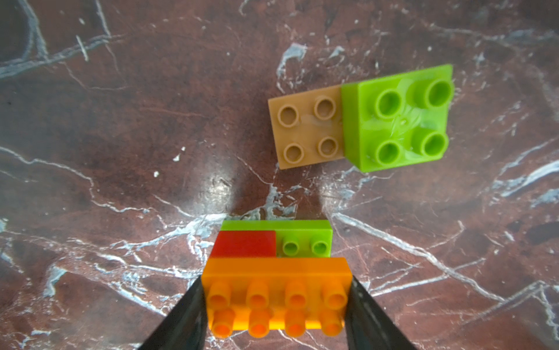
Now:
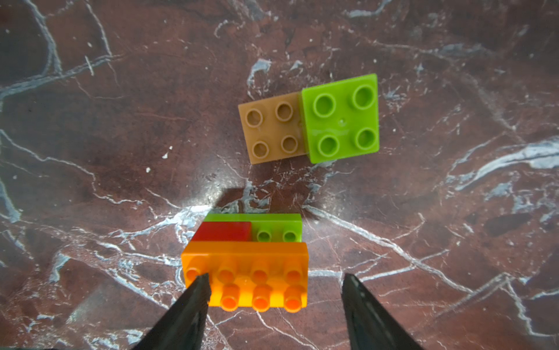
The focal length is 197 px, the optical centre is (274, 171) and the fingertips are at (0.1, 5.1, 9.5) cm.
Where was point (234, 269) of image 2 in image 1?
[266, 294]
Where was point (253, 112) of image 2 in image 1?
[287, 109]
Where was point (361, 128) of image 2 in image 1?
[430, 132]
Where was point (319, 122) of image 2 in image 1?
[378, 124]
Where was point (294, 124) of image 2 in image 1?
[334, 123]
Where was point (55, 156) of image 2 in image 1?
[44, 157]
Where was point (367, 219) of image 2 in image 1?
[402, 227]
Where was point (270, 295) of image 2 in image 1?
[305, 318]
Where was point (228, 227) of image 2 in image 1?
[250, 238]
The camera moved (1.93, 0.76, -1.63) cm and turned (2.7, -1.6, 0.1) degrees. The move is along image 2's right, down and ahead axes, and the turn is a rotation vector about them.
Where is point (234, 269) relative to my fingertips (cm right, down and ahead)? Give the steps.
In image 1: (266, 294)
Lens distortion: small
Without the rotation = (266, 294) rotated by (-2.7, 1.6, -0.1) degrees = (272, 307)
Disparity in x = 272 - 234 = 38 px
Pixels from centre = 272 - 274 = -2 px
Depth = (focal length * move right - pixels from centre * move ahead) / disparity = (197 * 1.93 - (-2) * (-1.63)) / 38 = (380.21 - 3.26) / 38 = 376.95 / 38 = 9.9 cm
Right of the camera: about -2.0 cm
Down from the camera: about 4.6 cm
Offset = (right, down, depth) - fingertips = (-2.0, 4.6, 9.9) - (0.1, 5.1, 9.5) = (-2.1, -0.5, 0.4) cm
Would closing now pinch that exact spot? maybe
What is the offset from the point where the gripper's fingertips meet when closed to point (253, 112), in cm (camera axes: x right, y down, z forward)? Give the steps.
In image 1: (287, 109)
Lens distortion: small
Without the rotation = (287, 109) rotated by (-2.7, 1.6, -0.1) degrees = (292, 119)
Disparity in x = 292 - 253 = 39 px
Pixels from centre = 292 - 274 = 18 px
Depth = (focal length * move right - pixels from centre * move ahead) / disparity = (197 * 1.93 - 18 * (-1.63)) / 39 = (380.21 - (-29.34)) / 39 = 409.55 / 39 = 10.5 cm
Right of the camera = (x - centre x) * depth / focal length = (253 - 274) * 10.5 / 197 = -1.1 cm
Down from the camera = (y - centre y) * depth / focal length = (112 - 171) * 10.5 / 197 = -3.1 cm
Offset = (right, down, depth) - fingertips = (-1.1, -3.1, 10.5) - (0.1, 5.1, 9.5) = (-1.2, -8.2, 1.0) cm
Would closing now pinch that exact spot? no
